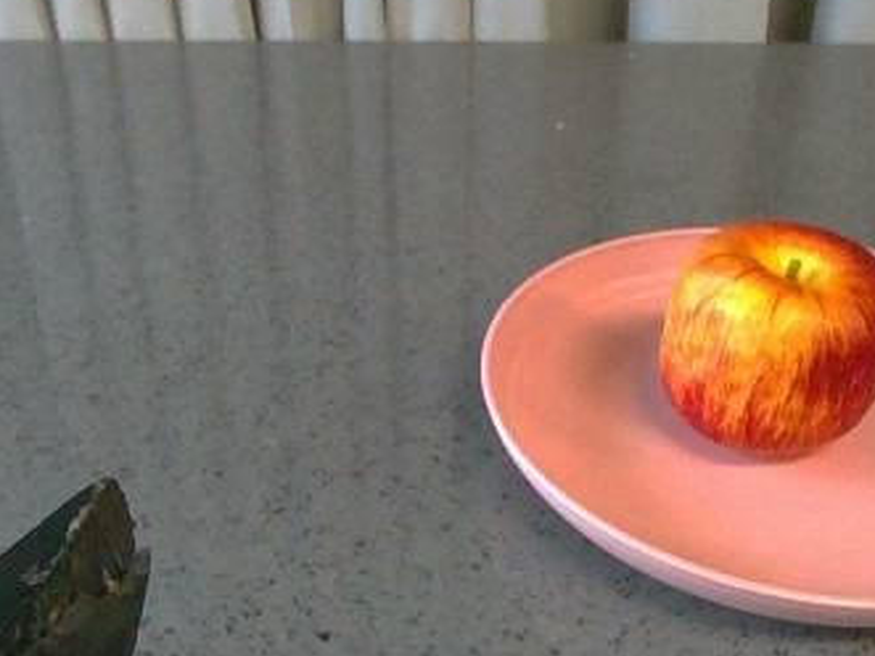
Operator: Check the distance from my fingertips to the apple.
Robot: 0.216 metres
